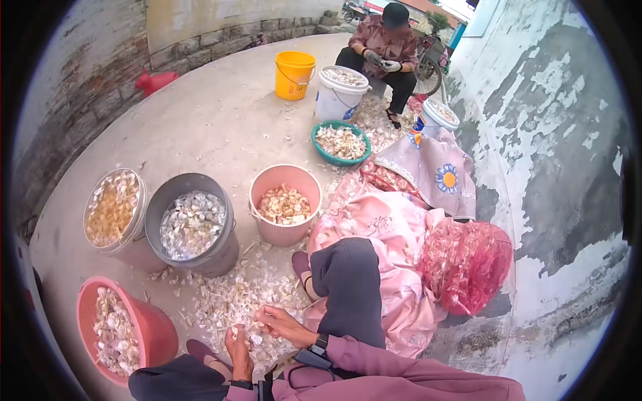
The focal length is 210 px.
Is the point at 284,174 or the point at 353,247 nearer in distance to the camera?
the point at 353,247

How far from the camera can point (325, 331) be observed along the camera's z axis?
35.3 centimetres

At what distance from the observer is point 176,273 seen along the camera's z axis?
60.4cm

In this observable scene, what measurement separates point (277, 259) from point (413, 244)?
0.53m

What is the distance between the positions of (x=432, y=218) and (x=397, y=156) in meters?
0.37

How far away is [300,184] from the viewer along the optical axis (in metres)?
0.86

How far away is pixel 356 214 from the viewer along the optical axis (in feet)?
3.06

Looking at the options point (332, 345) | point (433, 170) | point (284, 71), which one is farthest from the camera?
point (284, 71)

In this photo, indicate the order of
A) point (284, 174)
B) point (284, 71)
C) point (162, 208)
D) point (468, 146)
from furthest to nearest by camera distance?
1. point (468, 146)
2. point (284, 71)
3. point (284, 174)
4. point (162, 208)

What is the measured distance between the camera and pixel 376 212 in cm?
86.3

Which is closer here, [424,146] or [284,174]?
[284,174]

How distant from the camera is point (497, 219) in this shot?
2.310ft

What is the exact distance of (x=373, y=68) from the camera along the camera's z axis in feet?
4.33

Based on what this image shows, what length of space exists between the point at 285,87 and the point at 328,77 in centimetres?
37.1

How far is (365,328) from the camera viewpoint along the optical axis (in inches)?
13.97

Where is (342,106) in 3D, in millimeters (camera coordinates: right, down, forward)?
(111, -503, 1132)

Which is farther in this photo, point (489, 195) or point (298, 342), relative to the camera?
point (489, 195)

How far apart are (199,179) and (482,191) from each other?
1.38m

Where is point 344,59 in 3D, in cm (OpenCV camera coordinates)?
(14.2, -89.2, 117.1)

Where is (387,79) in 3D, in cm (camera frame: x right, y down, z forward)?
(48.7, -85.8, 134.8)

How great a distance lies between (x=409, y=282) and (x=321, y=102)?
1062mm

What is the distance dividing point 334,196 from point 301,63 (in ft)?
2.99

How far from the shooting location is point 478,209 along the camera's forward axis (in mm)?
899
